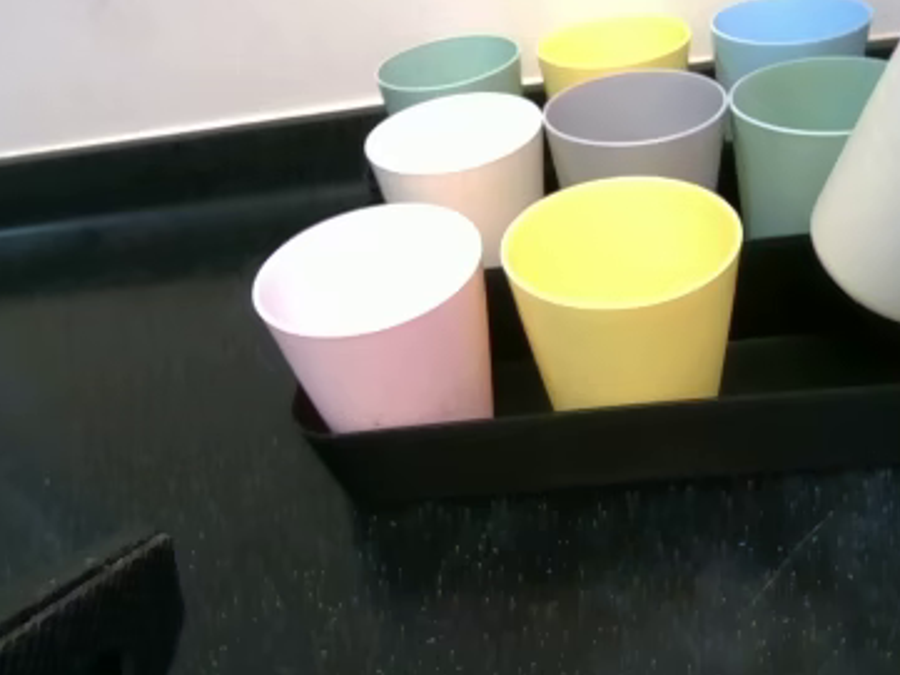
Measured against the yellow cup near <619, 252>, does the black tray near <856, 389> sit left or right in the frame?
right
Assuming the yellow cup near <619, 252> stays put, should the black tray near <856, 389> be carried down or up in the picture to reach it?
up
From this view, does the pink cup near <370, 282> appear narrower than 30 mm? True or false?
false
Camera directions only: what left/right, up/down and forward/back move takes the pink cup near <370, 282> to the yellow cup near <619, 252>? [millimetres]
right by 97 mm, then up by 12 mm, then forward by 5 mm
